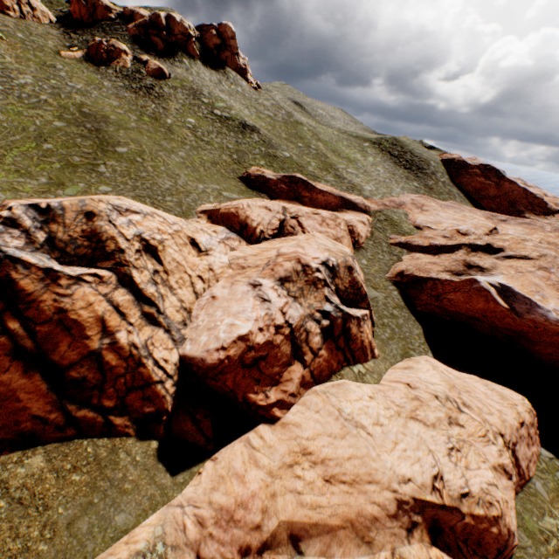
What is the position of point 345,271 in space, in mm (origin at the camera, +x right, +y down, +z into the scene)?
(4999, -629, 21188)

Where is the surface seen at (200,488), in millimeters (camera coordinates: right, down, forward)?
(-3657, 9677, 12930)

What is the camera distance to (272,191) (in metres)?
35.7

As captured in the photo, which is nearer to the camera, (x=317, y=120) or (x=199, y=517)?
(x=199, y=517)

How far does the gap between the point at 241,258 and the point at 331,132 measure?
165ft

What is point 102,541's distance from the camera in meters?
11.0

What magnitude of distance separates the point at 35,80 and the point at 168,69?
19.5 metres

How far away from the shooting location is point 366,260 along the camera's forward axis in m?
32.0

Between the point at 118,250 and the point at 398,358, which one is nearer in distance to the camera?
the point at 118,250

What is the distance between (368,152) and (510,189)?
3021 cm

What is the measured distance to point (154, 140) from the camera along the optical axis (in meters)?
33.7

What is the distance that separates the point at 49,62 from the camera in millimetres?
37250

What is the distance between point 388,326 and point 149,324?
2002cm

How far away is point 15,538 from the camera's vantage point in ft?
34.3

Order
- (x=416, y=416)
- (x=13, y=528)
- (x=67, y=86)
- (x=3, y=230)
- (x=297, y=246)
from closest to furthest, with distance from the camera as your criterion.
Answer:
(x=13, y=528) < (x=3, y=230) < (x=416, y=416) < (x=297, y=246) < (x=67, y=86)

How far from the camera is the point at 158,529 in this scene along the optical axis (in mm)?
11305

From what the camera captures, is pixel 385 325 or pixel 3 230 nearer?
pixel 3 230

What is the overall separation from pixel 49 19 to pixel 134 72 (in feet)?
66.0

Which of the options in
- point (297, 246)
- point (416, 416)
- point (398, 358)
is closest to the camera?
point (416, 416)

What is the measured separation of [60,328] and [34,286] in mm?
2164

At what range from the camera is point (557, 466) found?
20.1 meters

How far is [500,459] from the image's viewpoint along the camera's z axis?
15.6 m

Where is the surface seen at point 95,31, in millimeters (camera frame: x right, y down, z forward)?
(-30588, -41341, 46500)
